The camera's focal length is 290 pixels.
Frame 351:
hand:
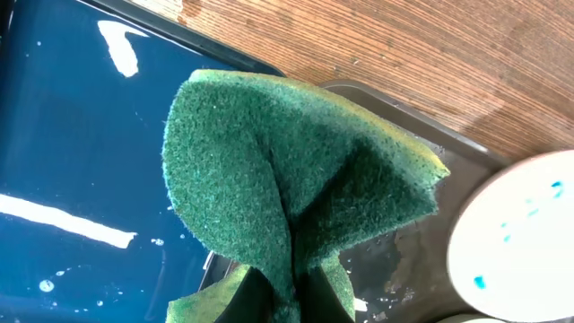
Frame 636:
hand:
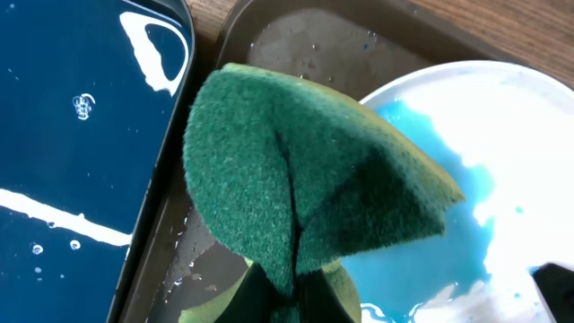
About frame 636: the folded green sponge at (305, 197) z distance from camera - 7.7 cm.
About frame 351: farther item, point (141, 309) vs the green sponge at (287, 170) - Point (141, 309).
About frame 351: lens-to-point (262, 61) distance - 20.8 cm.
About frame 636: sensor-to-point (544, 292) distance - 17.2 cm.
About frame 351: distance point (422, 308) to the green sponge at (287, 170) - 30.8 cm.
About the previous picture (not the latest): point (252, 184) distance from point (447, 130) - 23.2 cm.
